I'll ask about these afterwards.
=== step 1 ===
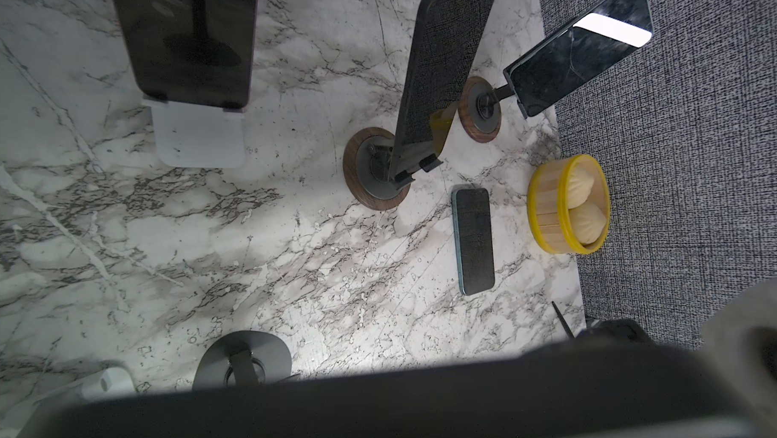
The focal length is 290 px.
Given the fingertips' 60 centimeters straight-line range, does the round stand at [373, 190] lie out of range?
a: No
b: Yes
a
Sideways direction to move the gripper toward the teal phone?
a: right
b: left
a
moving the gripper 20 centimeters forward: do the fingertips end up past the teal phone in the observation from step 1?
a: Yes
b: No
b
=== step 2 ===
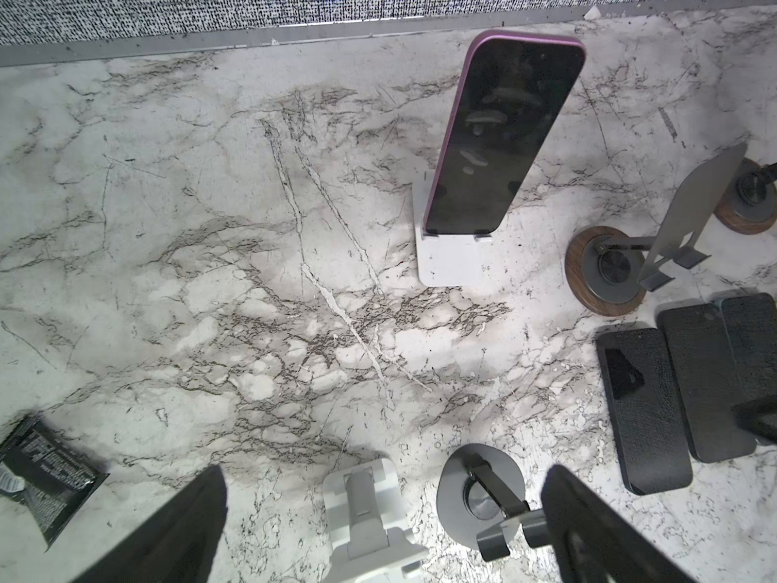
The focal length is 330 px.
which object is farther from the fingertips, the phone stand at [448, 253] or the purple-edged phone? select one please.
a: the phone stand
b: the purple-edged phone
a
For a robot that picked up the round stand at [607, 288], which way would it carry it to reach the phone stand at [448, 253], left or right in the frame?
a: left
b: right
a
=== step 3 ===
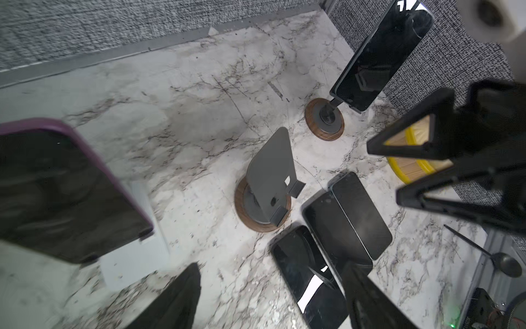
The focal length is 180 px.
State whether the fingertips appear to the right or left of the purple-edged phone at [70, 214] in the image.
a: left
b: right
b
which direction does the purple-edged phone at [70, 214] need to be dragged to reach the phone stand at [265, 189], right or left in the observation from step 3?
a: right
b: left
a
